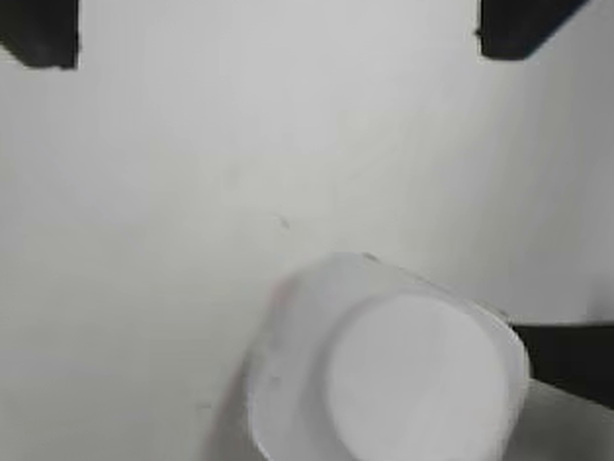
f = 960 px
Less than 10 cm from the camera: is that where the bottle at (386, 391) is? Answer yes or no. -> no
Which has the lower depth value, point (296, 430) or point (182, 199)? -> point (296, 430)
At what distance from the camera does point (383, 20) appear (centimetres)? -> 33.9 cm
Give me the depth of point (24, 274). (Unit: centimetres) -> 31.0 cm
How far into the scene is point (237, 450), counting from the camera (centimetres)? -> 31.2 cm
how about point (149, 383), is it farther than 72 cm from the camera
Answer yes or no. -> no
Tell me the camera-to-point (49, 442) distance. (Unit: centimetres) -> 30.5 cm
